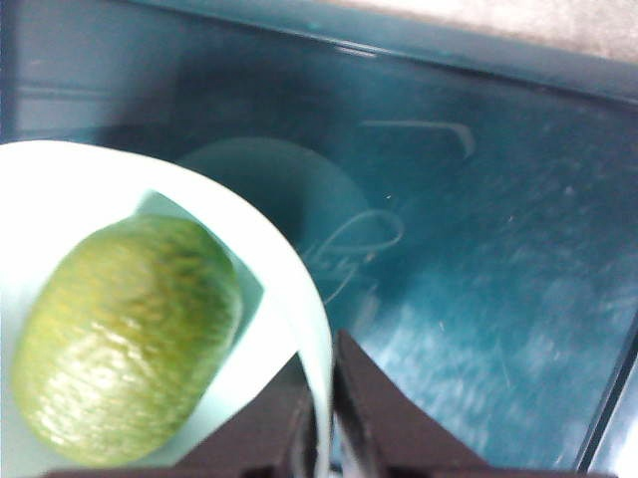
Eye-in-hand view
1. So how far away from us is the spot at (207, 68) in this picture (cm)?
15.0 cm
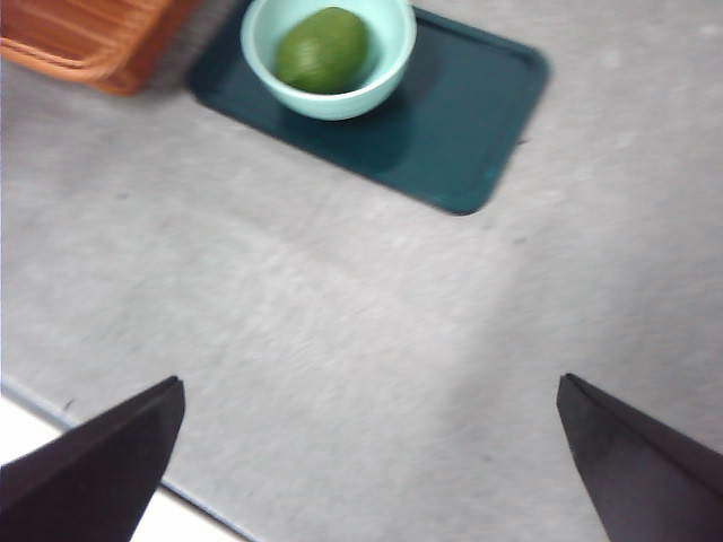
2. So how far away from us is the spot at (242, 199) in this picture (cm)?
39.0 cm
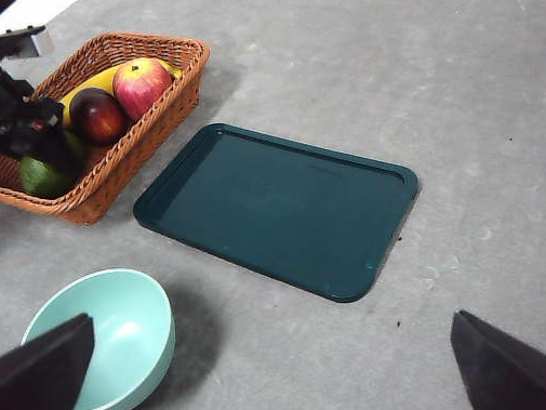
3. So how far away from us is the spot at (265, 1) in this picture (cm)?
78.9 cm
